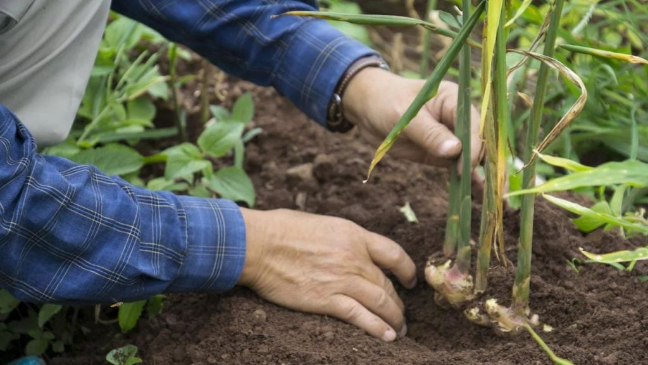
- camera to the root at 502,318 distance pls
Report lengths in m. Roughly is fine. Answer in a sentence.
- In this image, the depth of the root at 502,318 is roughly 1.30 m.
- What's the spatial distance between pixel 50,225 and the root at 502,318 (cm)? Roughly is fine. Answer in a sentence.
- distance from pixel 50,225 to the root at 502,318 is roughly 50 cm
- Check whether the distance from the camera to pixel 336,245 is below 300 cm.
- Yes.
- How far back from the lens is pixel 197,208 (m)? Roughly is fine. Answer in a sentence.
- Relative to the camera, pixel 197,208 sits at a depth of 1.36 m.
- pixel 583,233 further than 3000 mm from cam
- No.
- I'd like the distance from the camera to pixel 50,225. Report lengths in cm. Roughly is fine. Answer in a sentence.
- Pixel 50,225 has a depth from the camera of 122 cm.
